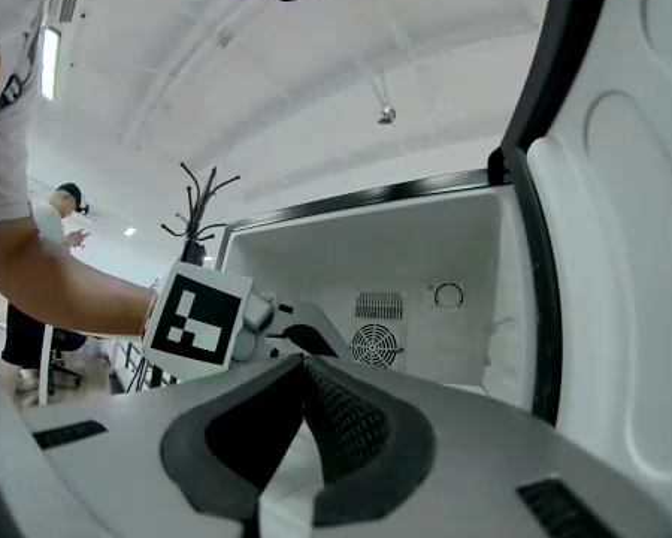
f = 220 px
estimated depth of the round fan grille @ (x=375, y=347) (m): 0.42
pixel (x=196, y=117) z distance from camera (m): 2.46
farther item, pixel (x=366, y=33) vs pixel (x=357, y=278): pixel (x=366, y=33)
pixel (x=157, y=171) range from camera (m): 3.41
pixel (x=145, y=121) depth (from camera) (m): 2.35
